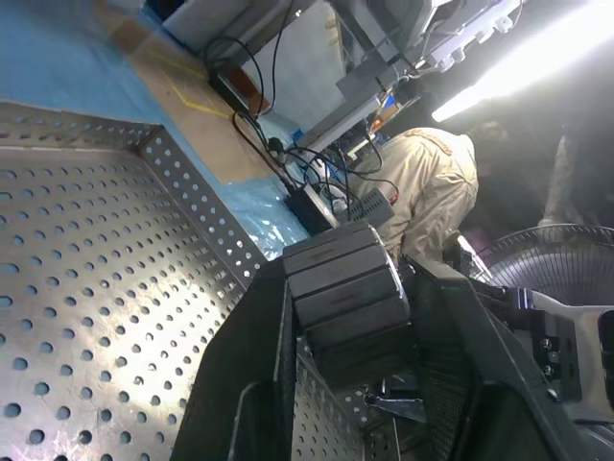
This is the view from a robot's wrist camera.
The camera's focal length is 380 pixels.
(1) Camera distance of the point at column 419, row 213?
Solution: 1230 mm
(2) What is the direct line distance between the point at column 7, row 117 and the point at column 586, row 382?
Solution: 351 mm
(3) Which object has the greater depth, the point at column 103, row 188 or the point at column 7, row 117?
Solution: the point at column 103, row 188
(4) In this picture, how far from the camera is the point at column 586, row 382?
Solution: 195 mm
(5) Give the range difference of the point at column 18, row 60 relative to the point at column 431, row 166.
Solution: -899 mm
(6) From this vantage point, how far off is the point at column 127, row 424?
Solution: 187 mm
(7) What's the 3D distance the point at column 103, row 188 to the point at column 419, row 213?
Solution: 1076 mm
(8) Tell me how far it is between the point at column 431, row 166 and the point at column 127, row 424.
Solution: 1164 mm
